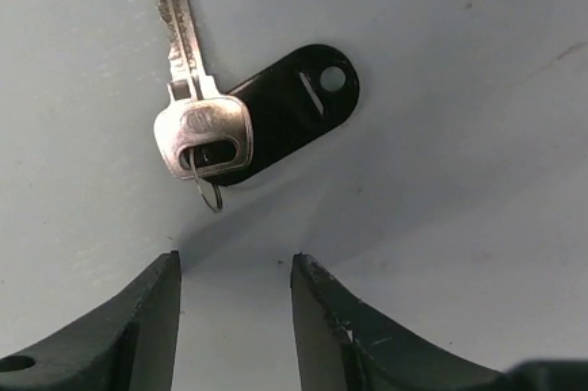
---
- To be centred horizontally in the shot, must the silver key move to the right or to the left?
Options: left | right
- right
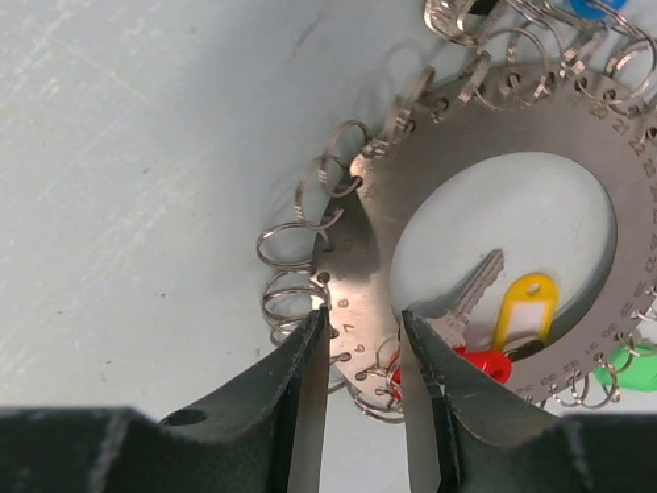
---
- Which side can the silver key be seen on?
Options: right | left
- right
